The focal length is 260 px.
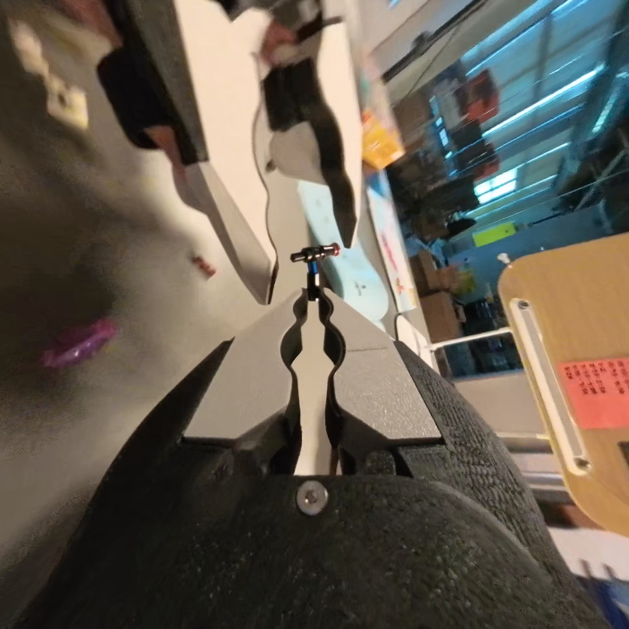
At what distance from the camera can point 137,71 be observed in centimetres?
8.2

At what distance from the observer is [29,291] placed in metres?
0.103

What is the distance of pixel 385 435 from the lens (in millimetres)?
65

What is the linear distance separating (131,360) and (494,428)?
432.8cm

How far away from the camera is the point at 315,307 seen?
10.22 inches

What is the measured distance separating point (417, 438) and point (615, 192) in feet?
20.419

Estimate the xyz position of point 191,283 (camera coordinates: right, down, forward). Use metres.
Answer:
(-0.074, -0.019, 0.159)

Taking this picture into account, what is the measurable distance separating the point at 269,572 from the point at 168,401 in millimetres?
50

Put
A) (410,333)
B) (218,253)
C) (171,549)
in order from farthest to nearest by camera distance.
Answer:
1. (410,333)
2. (218,253)
3. (171,549)

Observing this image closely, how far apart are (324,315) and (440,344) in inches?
15.87

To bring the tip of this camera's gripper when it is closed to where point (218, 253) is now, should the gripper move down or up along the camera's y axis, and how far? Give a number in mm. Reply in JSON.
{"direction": "up", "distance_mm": 29}

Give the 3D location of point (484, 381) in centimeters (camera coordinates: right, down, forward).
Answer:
(224.5, 88.4, 348.1)

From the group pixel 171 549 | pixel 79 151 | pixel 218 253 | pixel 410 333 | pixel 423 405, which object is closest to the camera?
pixel 171 549

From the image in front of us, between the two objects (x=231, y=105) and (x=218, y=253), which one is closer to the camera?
(x=231, y=105)

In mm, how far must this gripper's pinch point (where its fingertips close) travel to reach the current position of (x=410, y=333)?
360

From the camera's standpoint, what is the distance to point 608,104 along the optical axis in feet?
11.710

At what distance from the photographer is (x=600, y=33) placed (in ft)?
10.597

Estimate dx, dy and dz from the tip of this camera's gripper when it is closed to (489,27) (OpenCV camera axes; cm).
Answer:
(166.5, -271.5, 235.1)

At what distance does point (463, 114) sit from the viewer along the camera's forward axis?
3049 millimetres

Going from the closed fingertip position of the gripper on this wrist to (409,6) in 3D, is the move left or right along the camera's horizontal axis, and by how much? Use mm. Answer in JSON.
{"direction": "right", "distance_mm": 909}

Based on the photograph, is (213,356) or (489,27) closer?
(213,356)

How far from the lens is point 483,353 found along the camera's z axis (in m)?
4.056

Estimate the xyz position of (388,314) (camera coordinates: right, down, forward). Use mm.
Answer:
(116, 0, 415)

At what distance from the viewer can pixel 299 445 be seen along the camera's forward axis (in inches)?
7.59

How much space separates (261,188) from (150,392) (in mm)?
107

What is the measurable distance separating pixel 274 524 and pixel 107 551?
0.099ft
